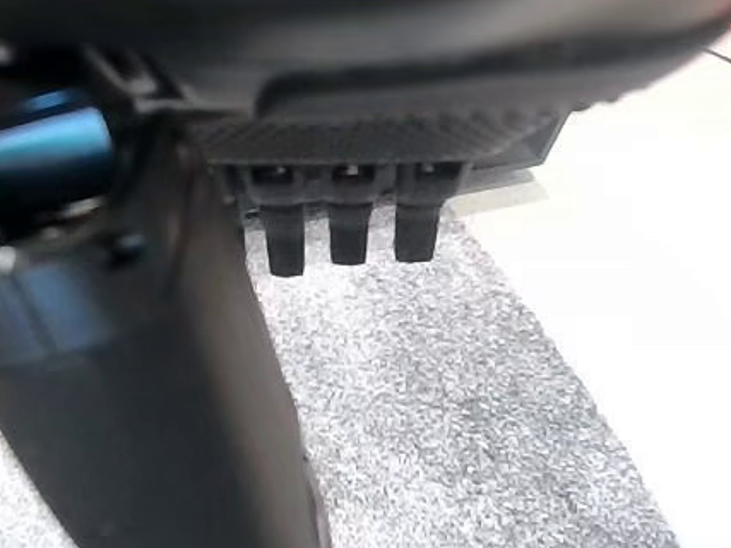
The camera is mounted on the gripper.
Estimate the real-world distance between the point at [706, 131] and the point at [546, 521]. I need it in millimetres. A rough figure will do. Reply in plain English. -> About 664 millimetres, straight-line.
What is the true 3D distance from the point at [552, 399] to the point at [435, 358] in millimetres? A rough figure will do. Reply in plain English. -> Just about 115 millimetres.
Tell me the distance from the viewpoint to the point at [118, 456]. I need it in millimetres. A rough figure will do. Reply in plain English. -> Its depth is about 62 millimetres.
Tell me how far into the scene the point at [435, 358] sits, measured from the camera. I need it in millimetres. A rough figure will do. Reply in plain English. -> Somewhere near 525 millimetres.
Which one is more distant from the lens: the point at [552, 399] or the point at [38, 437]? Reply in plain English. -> The farther one is the point at [552, 399].
